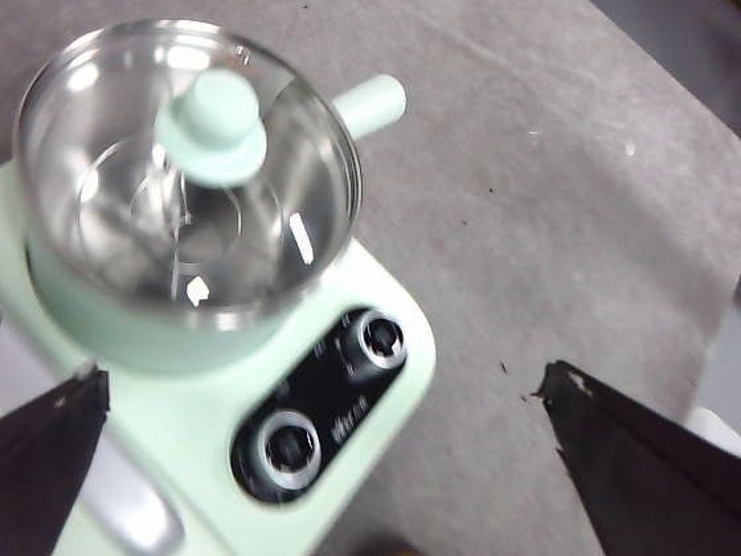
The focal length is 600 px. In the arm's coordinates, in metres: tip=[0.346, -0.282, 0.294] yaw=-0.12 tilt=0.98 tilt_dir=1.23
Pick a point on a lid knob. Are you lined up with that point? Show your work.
Lid knob: at (213, 126)
Going straight down, the gripper lands at: (210, 521)
Gap right in the picture ≈ -0.027 m
Gap up in the picture ≈ 0.132 m
Picture right, in the arm's axes = (cos(yaw), sin(yaw)) = (cos(-0.12), sin(-0.12)) = (0.993, -0.120)
Picture up, in the arm's axes = (-sin(yaw), cos(yaw)) = (0.120, 0.993)
Move = gap right × picture right + gap up × picture up = -0.027 × (0.993, -0.120) + 0.132 × (0.120, 0.993) = (-0.011, 0.134) m
Goal = tip + move = (0.346, -0.282) + (-0.011, 0.134) = (0.335, -0.148) m
Distance to move = √((-0.011)² + 0.134²) = 0.134 m
Lined up (within 0.02 m)? 0.134 ≥ 0.02, so no
